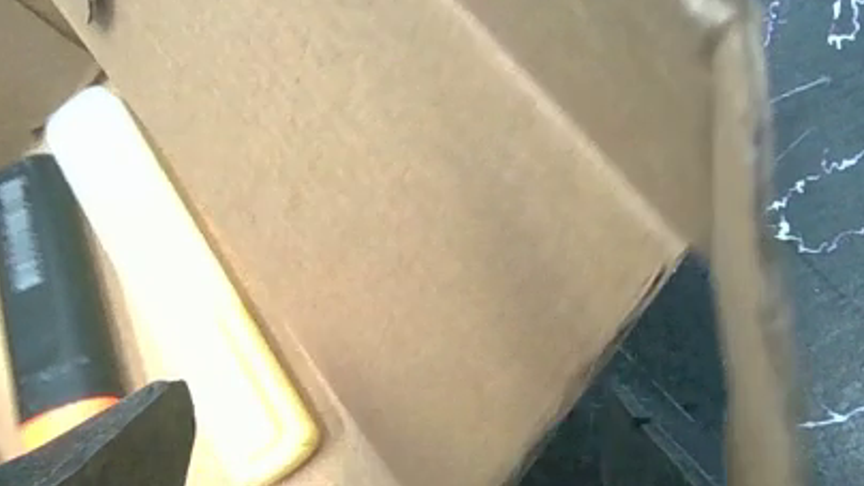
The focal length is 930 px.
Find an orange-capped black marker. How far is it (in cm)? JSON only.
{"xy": [48, 290], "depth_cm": 24.9}
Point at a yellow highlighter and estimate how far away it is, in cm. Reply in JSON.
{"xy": [199, 337], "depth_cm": 23.4}
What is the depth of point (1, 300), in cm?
25.2
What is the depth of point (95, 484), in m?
0.11
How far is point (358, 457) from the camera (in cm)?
22.2
